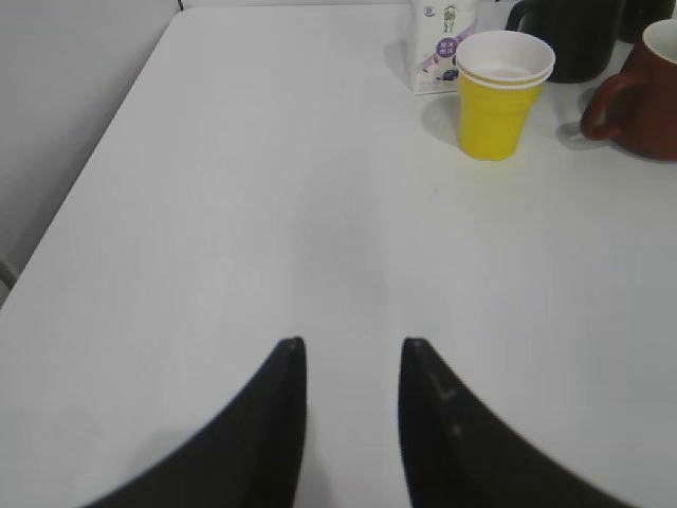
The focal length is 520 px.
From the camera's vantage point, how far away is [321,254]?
0.38 meters

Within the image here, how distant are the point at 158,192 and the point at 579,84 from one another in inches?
15.79

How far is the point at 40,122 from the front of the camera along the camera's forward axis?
447 millimetres

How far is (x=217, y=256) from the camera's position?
1.249ft

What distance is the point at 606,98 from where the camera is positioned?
394 mm

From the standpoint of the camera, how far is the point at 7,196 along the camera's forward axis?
0.42 metres

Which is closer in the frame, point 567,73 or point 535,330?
point 535,330

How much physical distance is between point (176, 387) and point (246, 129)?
0.838 feet

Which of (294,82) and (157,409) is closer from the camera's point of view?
(157,409)

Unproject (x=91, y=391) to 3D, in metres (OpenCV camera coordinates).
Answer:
(-0.148, 0.093, 0.315)

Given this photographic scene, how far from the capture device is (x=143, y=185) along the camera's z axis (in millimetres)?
438

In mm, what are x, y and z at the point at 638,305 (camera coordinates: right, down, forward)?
(190, 44, 333)

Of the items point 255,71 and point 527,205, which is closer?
point 527,205

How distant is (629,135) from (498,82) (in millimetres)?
132

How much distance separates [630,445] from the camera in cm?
27.6

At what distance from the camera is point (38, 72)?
1.446ft

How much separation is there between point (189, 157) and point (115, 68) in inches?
6.53

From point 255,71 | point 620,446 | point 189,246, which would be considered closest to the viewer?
point 620,446

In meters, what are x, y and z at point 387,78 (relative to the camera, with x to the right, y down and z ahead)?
(0.050, -0.160, 0.528)

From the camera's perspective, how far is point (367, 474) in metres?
0.27

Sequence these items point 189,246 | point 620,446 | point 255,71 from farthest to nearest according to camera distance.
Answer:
point 255,71
point 189,246
point 620,446

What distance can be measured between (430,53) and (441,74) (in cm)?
2.5

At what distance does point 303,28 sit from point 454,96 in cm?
21.8
